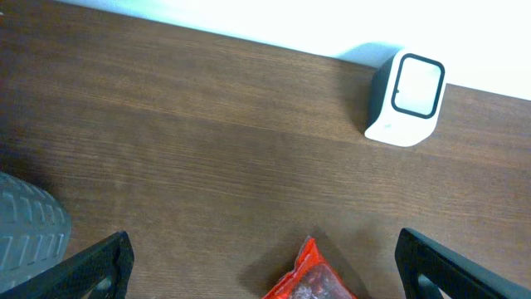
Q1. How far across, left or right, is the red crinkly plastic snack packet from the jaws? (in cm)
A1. right by 5.6

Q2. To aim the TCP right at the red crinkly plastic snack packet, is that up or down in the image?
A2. down

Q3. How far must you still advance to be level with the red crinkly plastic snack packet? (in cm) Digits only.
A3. 15.3

